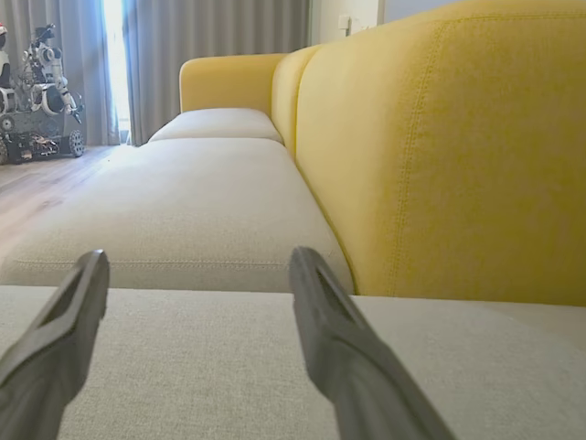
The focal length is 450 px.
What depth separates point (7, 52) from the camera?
3.315 metres

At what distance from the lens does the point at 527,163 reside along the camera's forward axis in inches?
23.23

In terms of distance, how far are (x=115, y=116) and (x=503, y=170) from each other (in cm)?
363.8

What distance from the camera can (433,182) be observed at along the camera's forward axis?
59.5 cm

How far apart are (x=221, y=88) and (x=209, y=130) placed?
3.805 feet

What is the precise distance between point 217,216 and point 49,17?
3.623m

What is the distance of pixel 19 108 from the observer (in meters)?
3.135

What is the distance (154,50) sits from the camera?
355.0 cm

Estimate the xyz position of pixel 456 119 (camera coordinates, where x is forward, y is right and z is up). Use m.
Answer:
(0.572, 0.184, 0.116)

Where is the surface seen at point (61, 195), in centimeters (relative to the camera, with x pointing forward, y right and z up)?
(217.1, -119.8, 13.3)

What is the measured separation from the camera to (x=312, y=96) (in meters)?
1.293

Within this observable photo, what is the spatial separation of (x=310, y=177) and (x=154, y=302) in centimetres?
81.8

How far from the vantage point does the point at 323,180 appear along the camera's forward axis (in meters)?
1.022

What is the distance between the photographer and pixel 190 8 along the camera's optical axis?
3.495 m

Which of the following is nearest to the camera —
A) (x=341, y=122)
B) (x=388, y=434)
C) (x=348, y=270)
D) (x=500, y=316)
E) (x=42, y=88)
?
(x=388, y=434)

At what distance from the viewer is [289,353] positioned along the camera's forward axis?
0.367 meters

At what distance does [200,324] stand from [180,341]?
35mm

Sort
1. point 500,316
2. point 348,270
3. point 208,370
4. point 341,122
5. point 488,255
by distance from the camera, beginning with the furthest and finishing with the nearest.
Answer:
1. point 341,122
2. point 348,270
3. point 488,255
4. point 500,316
5. point 208,370

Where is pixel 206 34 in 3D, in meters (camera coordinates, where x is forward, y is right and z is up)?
(3.563, -0.690, 1.489)

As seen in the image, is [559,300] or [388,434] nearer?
[388,434]

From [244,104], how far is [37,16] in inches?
81.61

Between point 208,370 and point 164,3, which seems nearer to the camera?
point 208,370

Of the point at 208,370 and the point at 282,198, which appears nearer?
the point at 208,370
